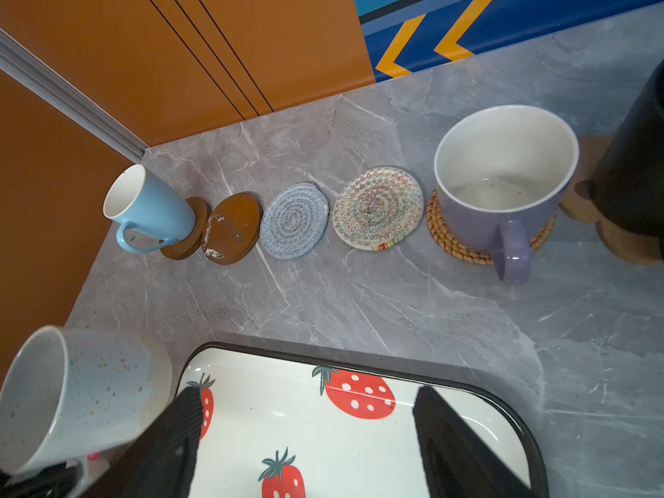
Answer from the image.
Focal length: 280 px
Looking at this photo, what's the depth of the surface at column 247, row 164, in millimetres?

469 mm

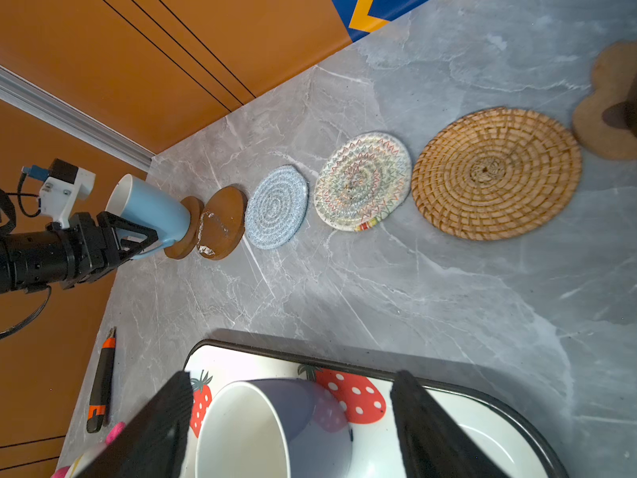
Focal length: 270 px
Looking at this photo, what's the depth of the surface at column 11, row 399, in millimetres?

469 mm

